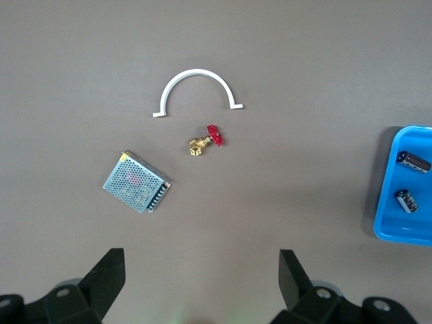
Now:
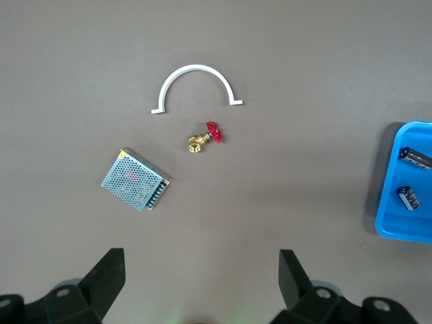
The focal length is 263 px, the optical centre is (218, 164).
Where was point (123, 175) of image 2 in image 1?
[124, 178]
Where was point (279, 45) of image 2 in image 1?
[278, 50]
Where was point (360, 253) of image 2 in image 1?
[359, 256]
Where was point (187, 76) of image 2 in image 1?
[188, 80]
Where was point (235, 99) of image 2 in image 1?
[235, 103]
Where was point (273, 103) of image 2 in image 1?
[272, 107]
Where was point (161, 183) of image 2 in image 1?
[162, 186]
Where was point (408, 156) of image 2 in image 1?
[405, 159]
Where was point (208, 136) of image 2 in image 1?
[209, 139]
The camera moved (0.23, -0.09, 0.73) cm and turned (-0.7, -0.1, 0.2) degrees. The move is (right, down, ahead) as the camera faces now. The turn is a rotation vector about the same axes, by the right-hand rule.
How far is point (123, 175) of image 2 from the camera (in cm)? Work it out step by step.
In image 1: (124, 178)
Lens distortion: small
Corrected for the turn = (124, 178) rotated by (0.7, 0.1, -0.2) degrees = (125, 175)
Disparity in x = 125 - 123 = 2 px, too small to triangulate
Depth by eye: about 59.5 cm
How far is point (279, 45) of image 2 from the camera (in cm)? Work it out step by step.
In image 1: (278, 50)
Lens distortion: small
Corrected for the turn = (278, 50) rotated by (0.7, 0.1, -0.2) degrees = (278, 46)
Disparity in x = 278 - 279 = -1 px, too small to triangulate
Depth by eye: about 55.4 cm
